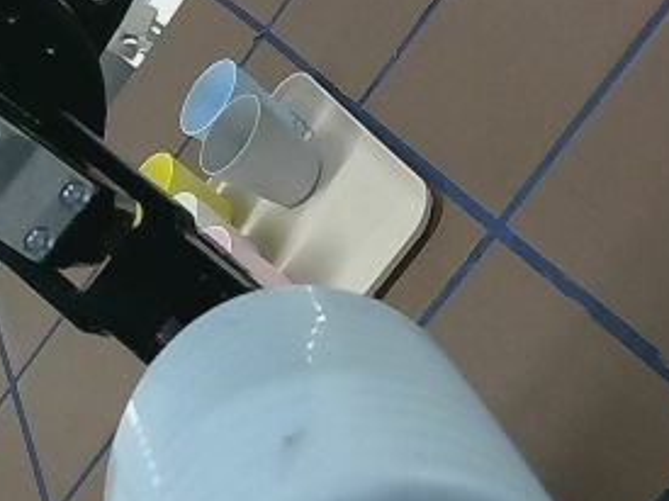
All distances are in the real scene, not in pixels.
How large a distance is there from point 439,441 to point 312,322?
49mm

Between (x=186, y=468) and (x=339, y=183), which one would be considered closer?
(x=186, y=468)

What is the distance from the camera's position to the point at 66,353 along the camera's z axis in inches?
46.31

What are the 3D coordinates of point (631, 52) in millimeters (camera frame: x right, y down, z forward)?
(198, -133, 771)

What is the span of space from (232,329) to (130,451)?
26 mm

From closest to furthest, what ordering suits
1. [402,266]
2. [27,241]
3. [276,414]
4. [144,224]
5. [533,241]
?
[276,414] → [27,241] → [144,224] → [533,241] → [402,266]

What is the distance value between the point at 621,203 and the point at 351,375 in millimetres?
592

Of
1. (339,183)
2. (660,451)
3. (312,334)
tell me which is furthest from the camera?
(339,183)

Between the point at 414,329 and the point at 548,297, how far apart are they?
552mm

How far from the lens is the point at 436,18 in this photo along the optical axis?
0.957 meters

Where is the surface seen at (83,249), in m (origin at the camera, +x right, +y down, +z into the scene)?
(-0.055, 0.000, 0.247)

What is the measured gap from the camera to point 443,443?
0.131 m

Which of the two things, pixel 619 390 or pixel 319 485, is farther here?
pixel 619 390

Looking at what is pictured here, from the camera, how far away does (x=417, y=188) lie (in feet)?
2.846

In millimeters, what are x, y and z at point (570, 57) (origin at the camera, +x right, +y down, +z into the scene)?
(166, -137, 811)

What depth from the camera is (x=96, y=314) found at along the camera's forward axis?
0.259 m

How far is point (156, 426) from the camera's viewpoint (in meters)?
0.162

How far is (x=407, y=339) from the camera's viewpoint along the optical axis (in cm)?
17.7

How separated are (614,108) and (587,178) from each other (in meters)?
0.053

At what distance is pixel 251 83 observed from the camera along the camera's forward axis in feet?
3.264

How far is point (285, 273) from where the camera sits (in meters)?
0.946

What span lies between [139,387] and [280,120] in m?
0.783

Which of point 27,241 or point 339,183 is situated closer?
point 27,241
